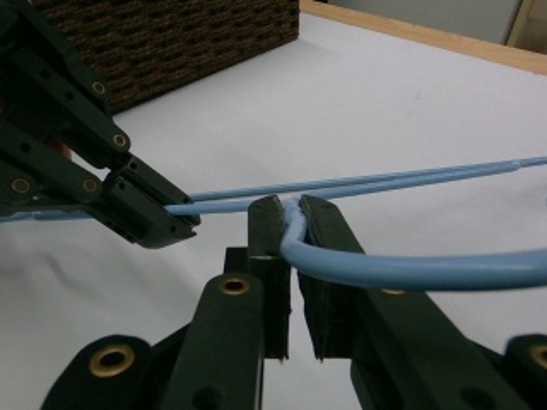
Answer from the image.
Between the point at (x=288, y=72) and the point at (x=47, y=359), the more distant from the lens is the point at (x=288, y=72).
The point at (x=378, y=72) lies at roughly 33.8 cm from the camera.
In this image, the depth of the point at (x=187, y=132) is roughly 28.7 cm.
